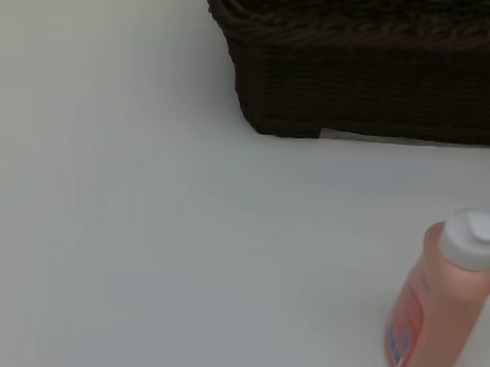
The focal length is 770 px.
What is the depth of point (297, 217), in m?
0.489
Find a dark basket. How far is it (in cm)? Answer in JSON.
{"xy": [405, 69], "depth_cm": 46.3}
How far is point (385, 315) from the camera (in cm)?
44.2
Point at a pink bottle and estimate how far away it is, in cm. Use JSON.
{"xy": [442, 304], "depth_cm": 35.0}
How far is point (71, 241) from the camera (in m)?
0.472
